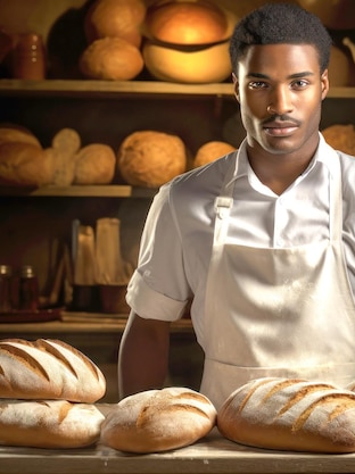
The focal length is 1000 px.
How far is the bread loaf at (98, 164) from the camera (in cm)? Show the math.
Edge pixels: (74, 164), (116, 164)
Actual size ≈ 14.7 cm
Size in pixels = 116 − 74 = 42 px
Depth = focal length × actual size ÷ size in pixels = 1000 × 14.7 ÷ 42 = 350.0 cm
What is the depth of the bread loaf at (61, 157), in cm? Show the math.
Edge pixels: (67, 127), (55, 185)
Actual size ≈ 21.1 cm
Size in pixels = √((67 − 55)² + (185 − 127)²) = 59 px
Depth = focal length × actual size ÷ size in pixels = 1000 × 21.1 ÷ 59 = 357.6 cm
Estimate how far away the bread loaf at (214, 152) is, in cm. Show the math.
Edge pixels: (193, 166), (233, 146)
Actual size ≈ 15.9 cm
Size in pixels = √((233 − 193)² + (166 − 146)²) = 45 px
Depth = focal length × actual size ÷ size in pixels = 1000 × 15.9 ÷ 45 = 353.3 cm
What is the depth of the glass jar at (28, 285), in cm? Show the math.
Edge pixels: (29, 265), (29, 311)
Actual size ≈ 16.0 cm
Size in pixels = 311 − 265 = 46 px
Depth = focal length × actual size ÷ size in pixels = 1000 × 16.0 ÷ 46 = 347.8 cm
